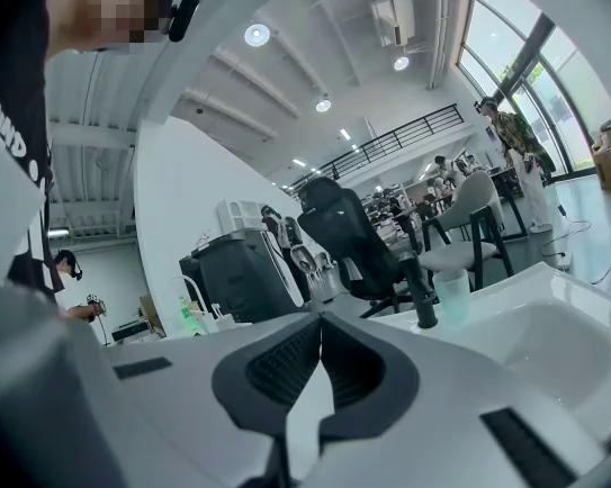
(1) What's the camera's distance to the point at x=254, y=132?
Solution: 5.40m.
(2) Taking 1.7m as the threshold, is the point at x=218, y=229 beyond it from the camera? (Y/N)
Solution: Y.
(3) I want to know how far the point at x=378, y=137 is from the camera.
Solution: 4.77m.
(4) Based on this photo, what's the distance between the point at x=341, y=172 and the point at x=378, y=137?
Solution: 1.79m.
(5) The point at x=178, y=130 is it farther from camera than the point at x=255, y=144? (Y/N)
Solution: N.
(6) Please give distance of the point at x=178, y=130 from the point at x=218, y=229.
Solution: 1.87m.
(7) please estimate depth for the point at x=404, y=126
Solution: 4.18m.
